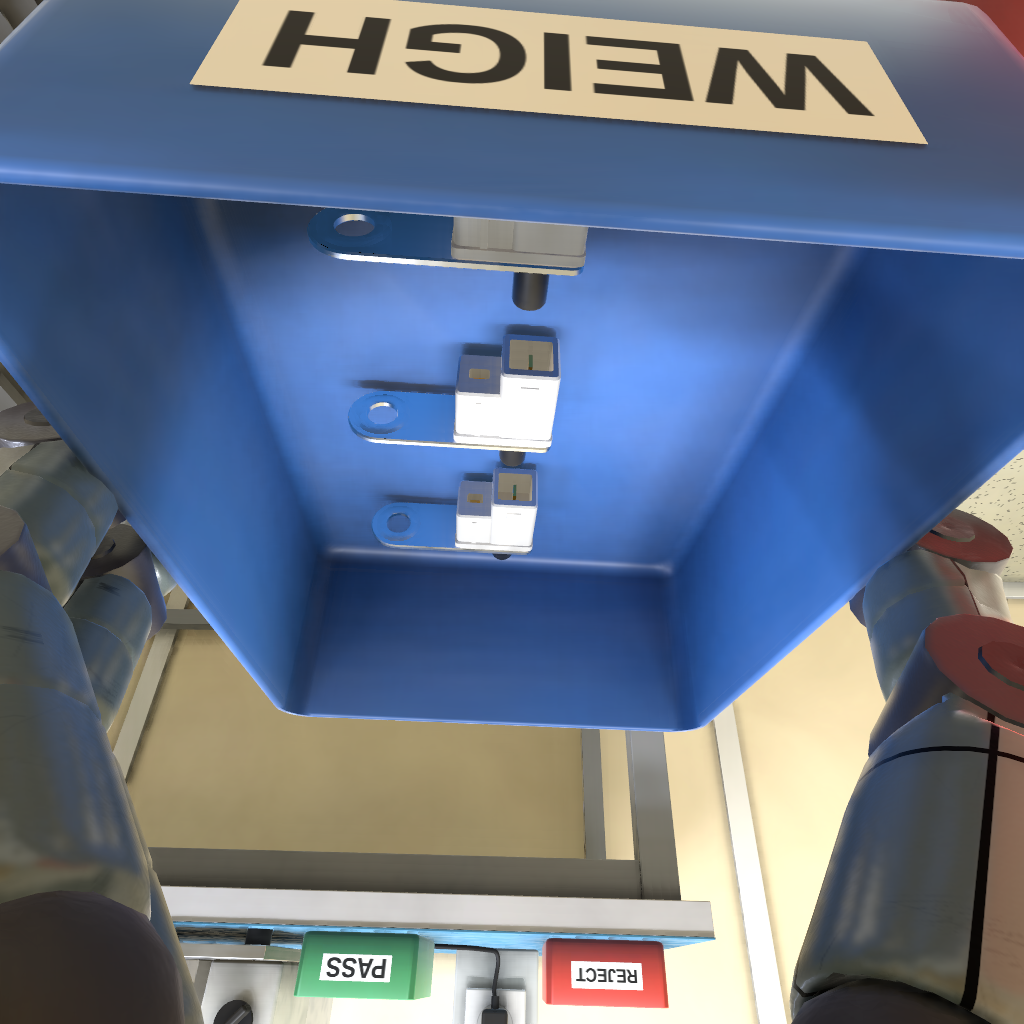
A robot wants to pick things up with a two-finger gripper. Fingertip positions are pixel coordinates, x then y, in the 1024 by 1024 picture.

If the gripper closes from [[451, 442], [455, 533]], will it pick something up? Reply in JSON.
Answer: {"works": true}

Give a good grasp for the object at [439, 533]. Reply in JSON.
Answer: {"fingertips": [[405, 475], [592, 496]]}

